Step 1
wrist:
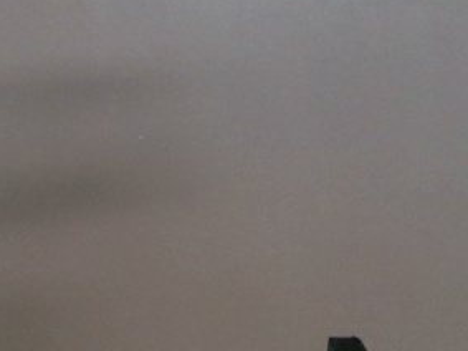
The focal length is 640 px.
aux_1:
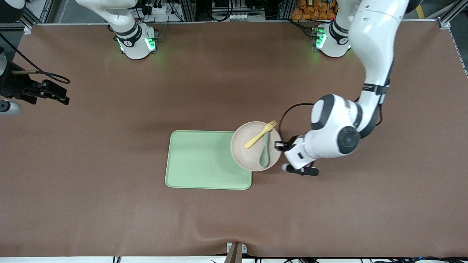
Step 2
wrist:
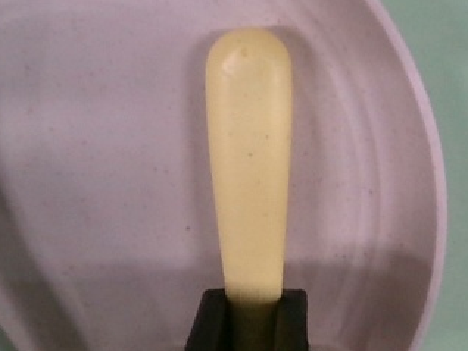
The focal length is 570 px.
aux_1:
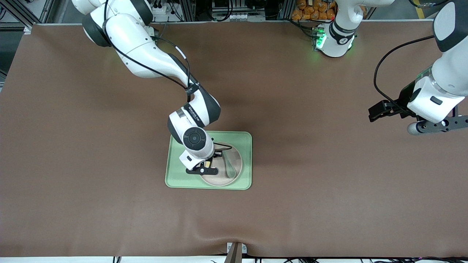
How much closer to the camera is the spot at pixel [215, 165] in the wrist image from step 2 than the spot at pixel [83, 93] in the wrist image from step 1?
43 centimetres.
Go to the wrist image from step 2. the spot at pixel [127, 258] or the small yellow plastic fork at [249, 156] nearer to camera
The small yellow plastic fork at [249, 156].
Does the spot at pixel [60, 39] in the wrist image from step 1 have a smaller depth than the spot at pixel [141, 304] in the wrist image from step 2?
No.
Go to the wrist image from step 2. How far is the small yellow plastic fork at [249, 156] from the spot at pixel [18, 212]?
7 centimetres.
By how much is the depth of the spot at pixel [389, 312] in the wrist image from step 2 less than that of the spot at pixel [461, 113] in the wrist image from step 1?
45 centimetres.
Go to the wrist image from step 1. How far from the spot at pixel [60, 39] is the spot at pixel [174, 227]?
21 centimetres.
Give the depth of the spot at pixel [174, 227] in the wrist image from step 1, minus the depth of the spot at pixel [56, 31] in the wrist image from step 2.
47 centimetres.
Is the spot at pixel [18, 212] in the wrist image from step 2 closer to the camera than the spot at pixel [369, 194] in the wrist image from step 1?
Yes.
